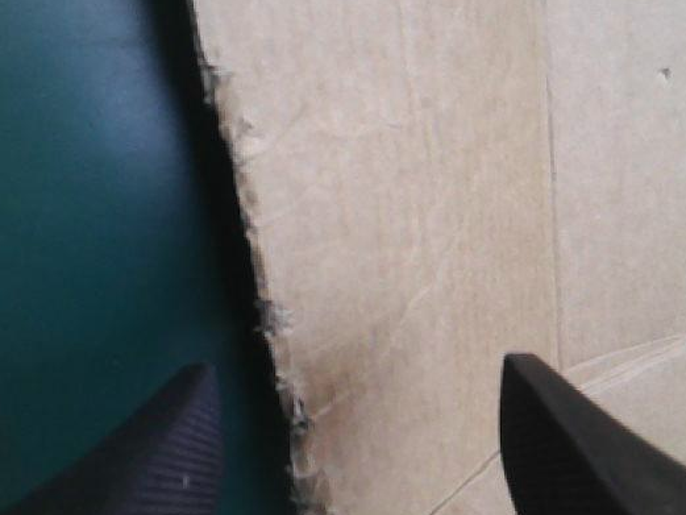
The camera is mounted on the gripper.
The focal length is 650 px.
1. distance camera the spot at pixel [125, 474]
Its depth is about 3.2 in.
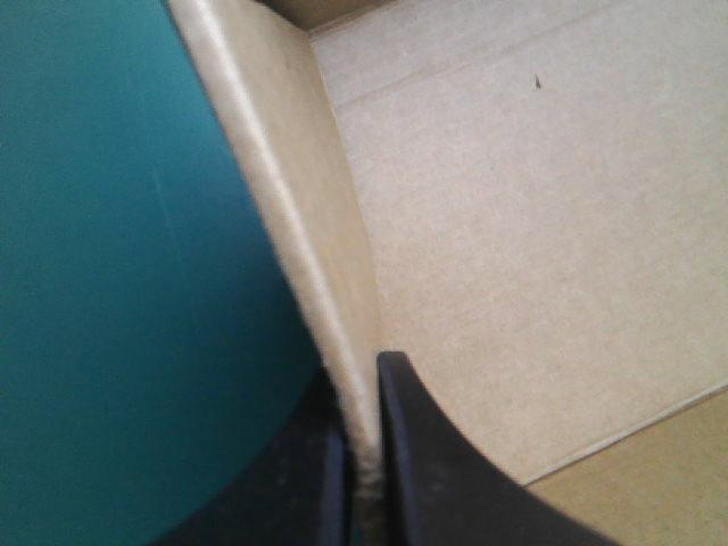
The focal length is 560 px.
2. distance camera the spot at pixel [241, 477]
Its depth is about 2.9 in.
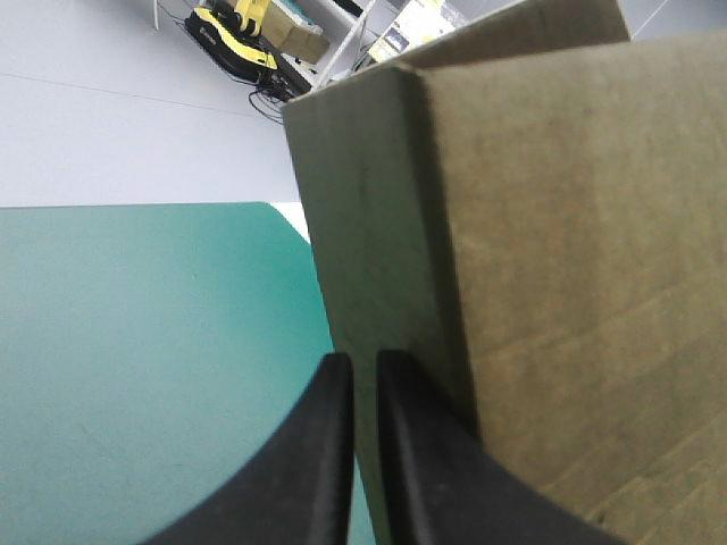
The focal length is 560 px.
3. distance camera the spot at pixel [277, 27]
Its depth is about 165.1 in.
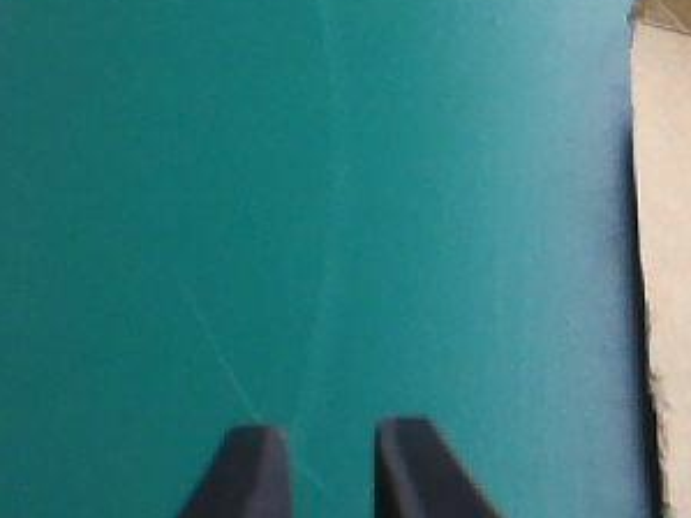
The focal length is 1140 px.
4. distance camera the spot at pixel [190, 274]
Its depth is about 17.5 in.
